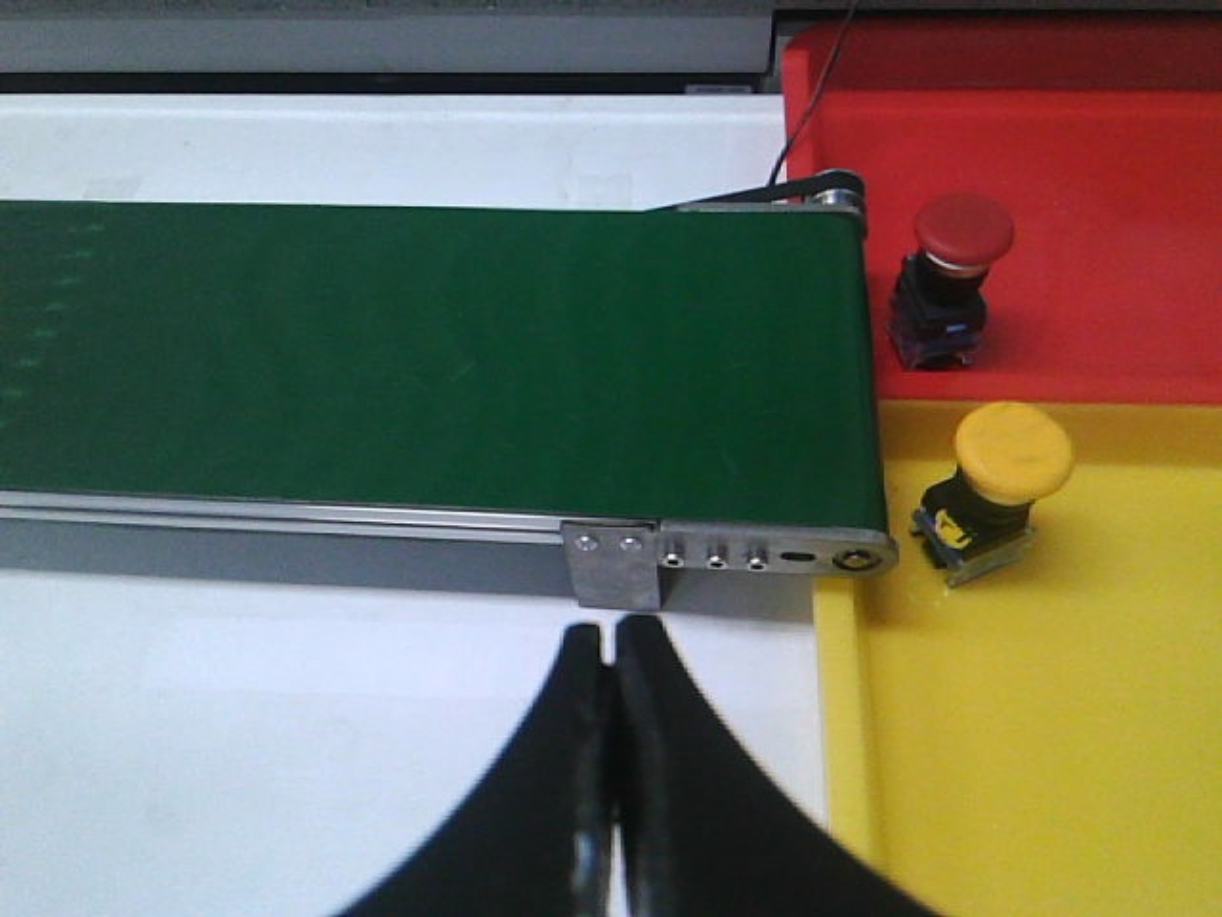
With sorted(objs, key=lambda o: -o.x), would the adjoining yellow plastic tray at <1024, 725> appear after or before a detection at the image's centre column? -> Before.
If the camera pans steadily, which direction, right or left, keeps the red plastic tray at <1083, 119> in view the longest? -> Right.
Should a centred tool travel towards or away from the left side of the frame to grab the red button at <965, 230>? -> Away from.
